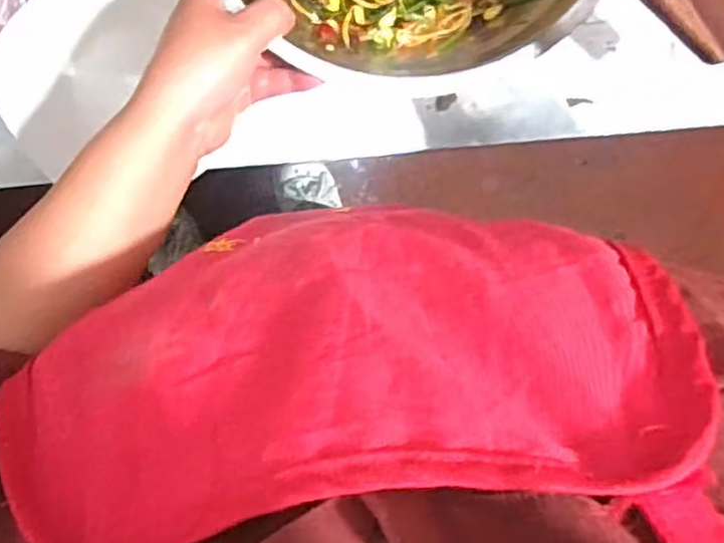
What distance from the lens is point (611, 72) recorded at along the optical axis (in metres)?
0.60

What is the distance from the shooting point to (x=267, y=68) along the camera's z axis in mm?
401

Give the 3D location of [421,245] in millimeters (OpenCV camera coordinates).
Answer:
(21, -12, 299)

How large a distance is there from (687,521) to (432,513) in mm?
60

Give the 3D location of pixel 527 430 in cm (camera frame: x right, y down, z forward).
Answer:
(4.2, 4.1, 21.3)

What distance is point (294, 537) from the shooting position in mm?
185

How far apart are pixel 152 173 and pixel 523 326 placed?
20.0 centimetres

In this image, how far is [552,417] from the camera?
226 mm

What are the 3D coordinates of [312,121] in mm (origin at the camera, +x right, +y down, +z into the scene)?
(-47, -135, 618)

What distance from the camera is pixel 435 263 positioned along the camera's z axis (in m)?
0.28

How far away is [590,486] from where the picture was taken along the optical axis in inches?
7.82

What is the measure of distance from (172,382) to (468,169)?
1.20 m

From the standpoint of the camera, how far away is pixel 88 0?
0.46 m

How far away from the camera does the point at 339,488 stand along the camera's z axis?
0.626 feet

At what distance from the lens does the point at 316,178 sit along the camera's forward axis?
4.111ft
